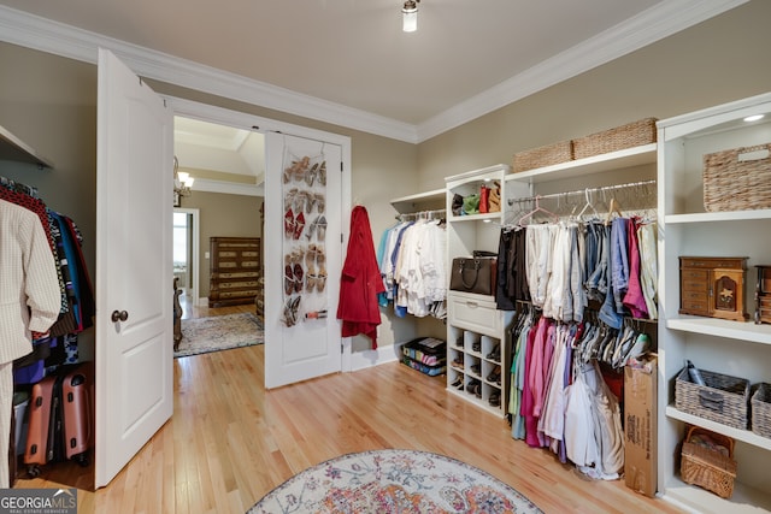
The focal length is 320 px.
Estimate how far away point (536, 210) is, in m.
2.49
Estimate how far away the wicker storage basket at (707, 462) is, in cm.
165.9
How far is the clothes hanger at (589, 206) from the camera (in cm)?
227.3
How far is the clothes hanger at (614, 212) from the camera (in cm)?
189.1
